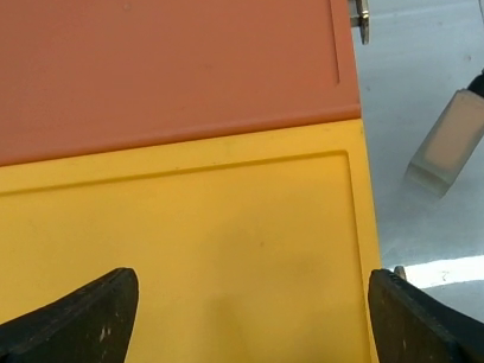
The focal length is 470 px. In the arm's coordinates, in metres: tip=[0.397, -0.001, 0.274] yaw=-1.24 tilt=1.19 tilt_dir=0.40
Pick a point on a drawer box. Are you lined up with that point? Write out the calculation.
Drawer box: at (230, 293)
Spot straight below the gripper: (275, 299)
Error right in the image ≈ -0.019 m
Error up in the image ≈ 0.003 m
Image right, in the arm's axes = (cos(yaw), sin(yaw)) = (cos(-1.24), sin(-1.24)) = (0.325, -0.946)
Image up, in the arm's axes = (-sin(yaw), cos(yaw)) = (0.946, 0.325)
Move = error right × image right + error up × image up = -0.019 × (0.325, -0.946) + 0.003 × (0.946, 0.325) = (-0.003, 0.019) m
Goal = tip + move = (0.397, -0.001) + (-0.003, 0.019) = (0.394, 0.018) m
Distance to move = √((-0.003)² + 0.019²) = 0.019 m
Lined up (within 0.02 m)? 0.019 < 0.02, so yes
